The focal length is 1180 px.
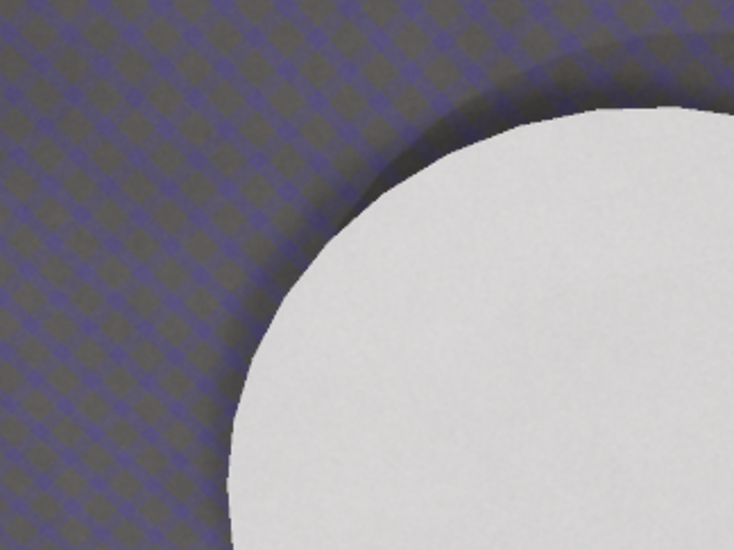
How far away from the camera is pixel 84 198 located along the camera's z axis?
0.360 m

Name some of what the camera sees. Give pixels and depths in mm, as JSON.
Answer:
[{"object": "plate", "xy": [635, 458], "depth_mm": 368}]

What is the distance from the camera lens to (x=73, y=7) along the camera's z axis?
34.4 cm

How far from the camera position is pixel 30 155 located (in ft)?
1.172

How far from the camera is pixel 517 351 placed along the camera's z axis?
0.360 meters

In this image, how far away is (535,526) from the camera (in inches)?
14.84

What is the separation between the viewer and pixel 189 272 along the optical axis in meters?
0.365
